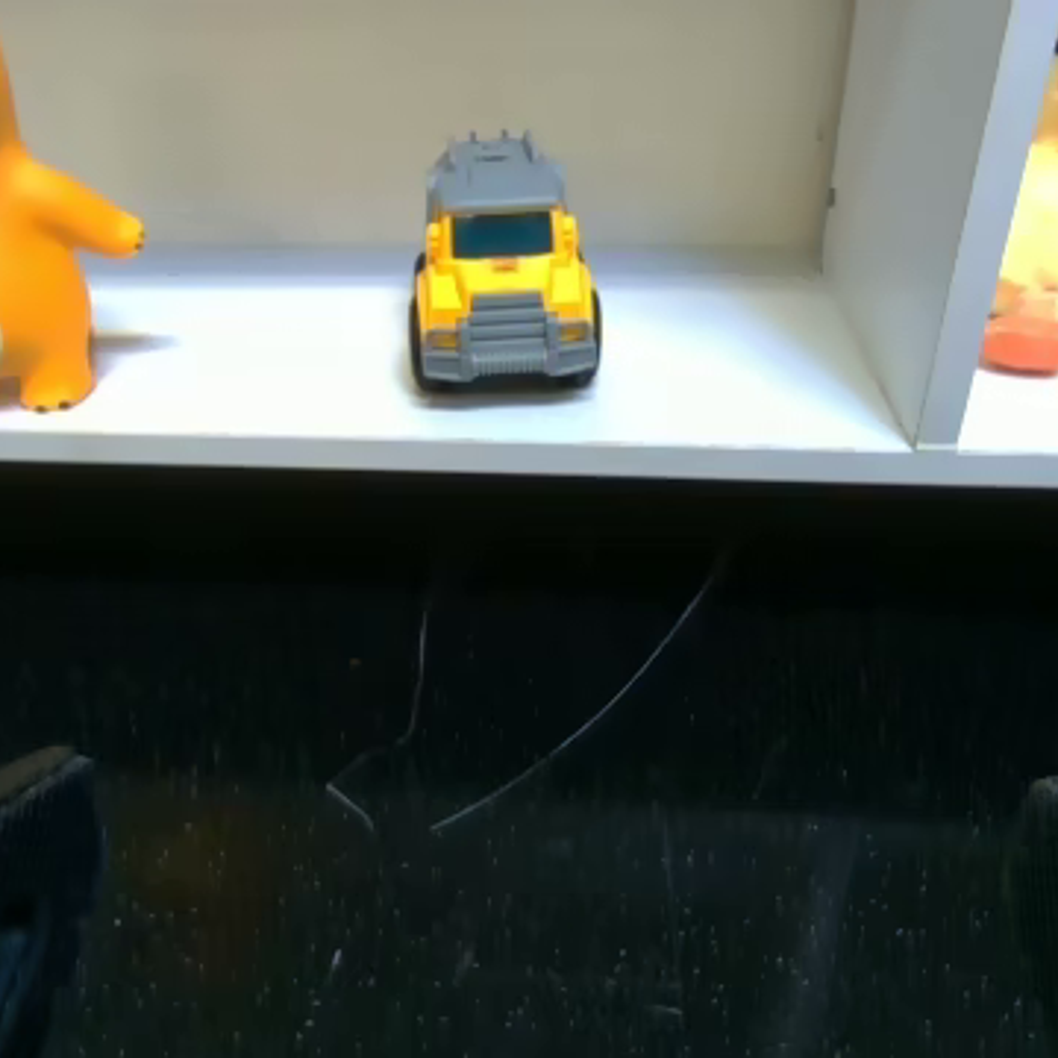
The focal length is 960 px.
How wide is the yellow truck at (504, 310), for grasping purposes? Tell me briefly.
The breadth of the yellow truck at (504, 310) is about 55 millimeters.
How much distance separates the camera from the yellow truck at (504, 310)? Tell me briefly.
The yellow truck at (504, 310) is at a depth of 296 millimeters.
